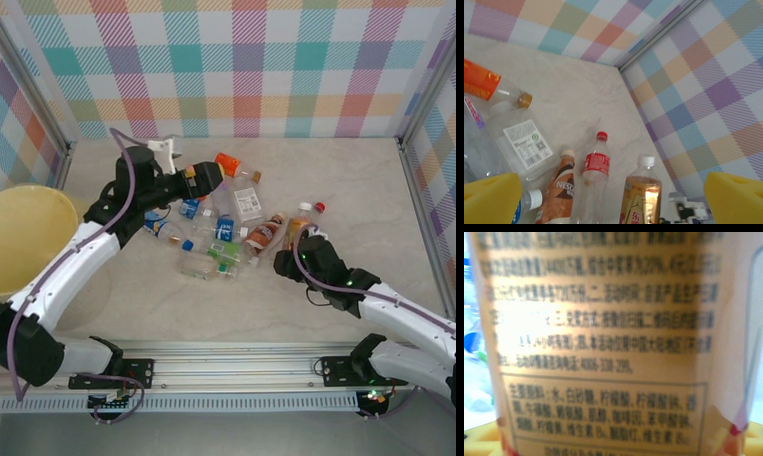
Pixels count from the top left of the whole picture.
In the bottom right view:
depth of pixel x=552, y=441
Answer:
The camera is 5.5 cm from pixel x=552, y=441.
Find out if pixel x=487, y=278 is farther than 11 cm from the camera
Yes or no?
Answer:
No
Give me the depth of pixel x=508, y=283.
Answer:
Maybe 5.1 cm.
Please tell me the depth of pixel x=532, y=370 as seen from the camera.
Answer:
It's roughly 5.4 cm from the lens.
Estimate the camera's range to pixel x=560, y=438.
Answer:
5.4 cm, roughly.
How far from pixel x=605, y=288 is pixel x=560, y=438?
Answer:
~4.5 cm
